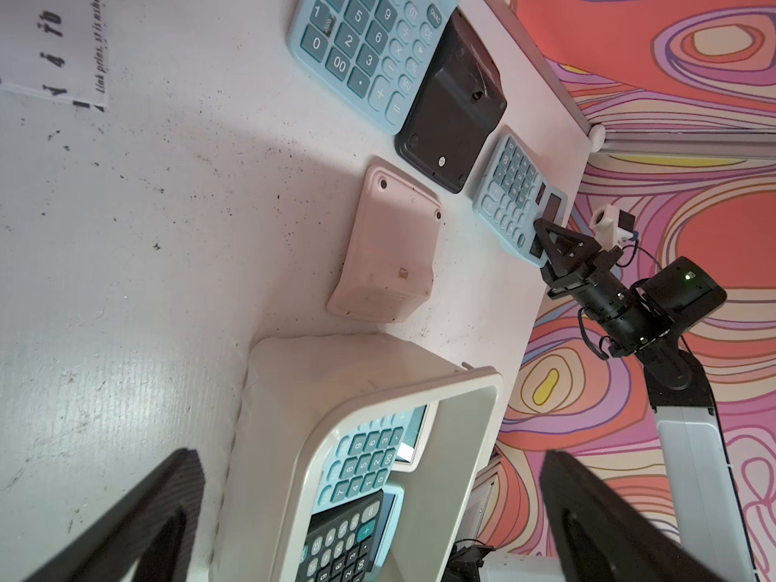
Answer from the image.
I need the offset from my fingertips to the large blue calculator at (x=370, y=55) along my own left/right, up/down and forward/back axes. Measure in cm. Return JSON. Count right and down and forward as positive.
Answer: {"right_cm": -1.5, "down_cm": -12.5, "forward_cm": 25.0}
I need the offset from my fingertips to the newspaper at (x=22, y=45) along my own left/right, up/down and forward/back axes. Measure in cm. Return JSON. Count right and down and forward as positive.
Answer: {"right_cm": -14.8, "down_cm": -11.0, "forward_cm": 9.6}
